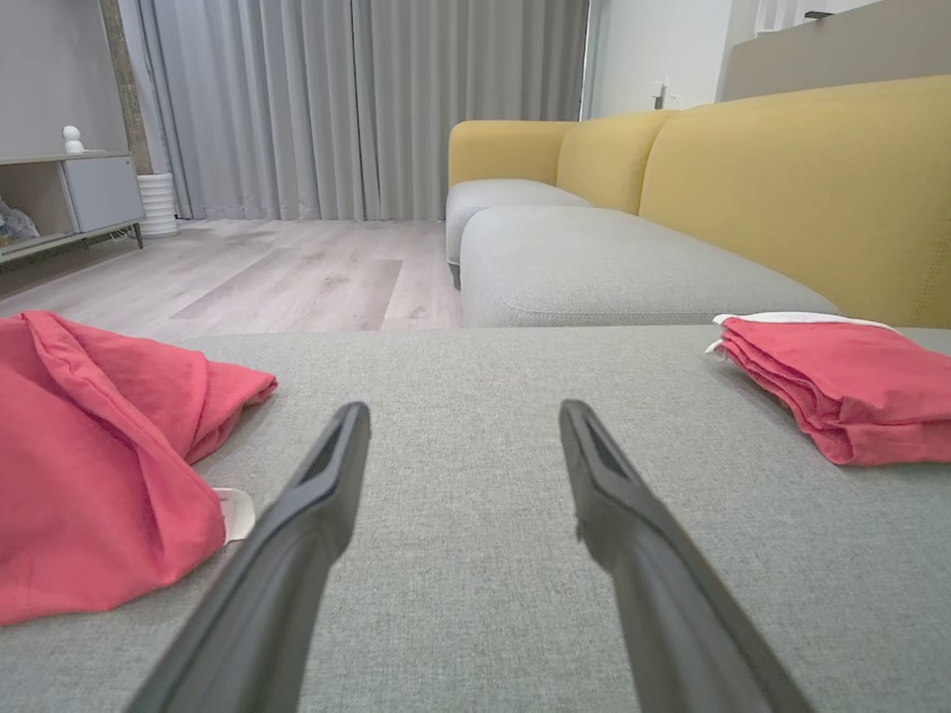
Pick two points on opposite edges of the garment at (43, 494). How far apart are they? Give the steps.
Actual size ≈ 15.2 cm
Endpoints: (9, 624), (88, 327)
Size in the image = √((88 - 9)² + (624 - 327)²) = 307 px
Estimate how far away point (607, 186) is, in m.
1.868
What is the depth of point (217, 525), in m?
0.219
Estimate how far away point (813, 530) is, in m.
0.239
